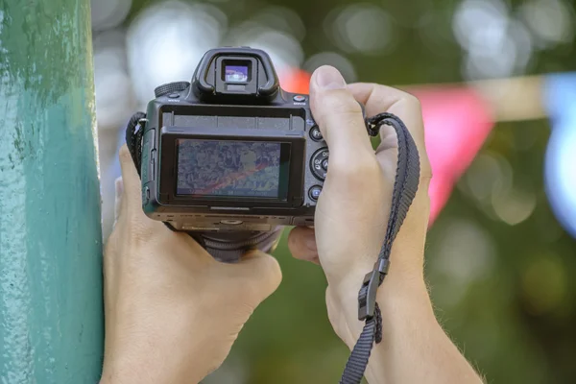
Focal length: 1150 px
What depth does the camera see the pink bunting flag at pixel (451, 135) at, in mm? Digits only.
1933
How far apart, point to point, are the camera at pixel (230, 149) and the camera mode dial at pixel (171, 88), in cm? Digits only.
7.7
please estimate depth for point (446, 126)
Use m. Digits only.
1.929
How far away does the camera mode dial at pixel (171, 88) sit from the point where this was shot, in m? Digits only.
0.697
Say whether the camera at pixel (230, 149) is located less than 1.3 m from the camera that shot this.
yes
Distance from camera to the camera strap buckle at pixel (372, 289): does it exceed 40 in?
no
